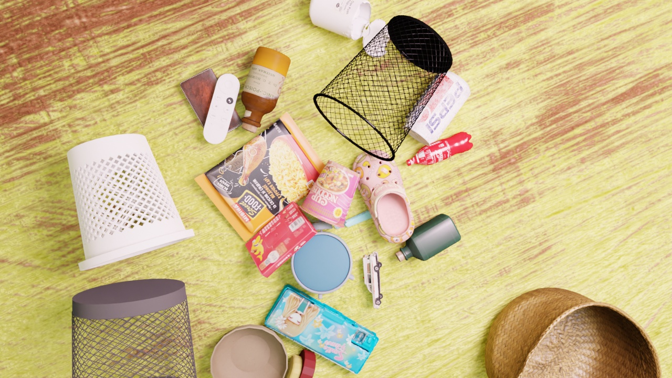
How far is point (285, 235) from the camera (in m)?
0.927
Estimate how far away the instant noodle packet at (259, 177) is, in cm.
94.9
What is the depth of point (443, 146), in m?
0.964
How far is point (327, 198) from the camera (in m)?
0.887
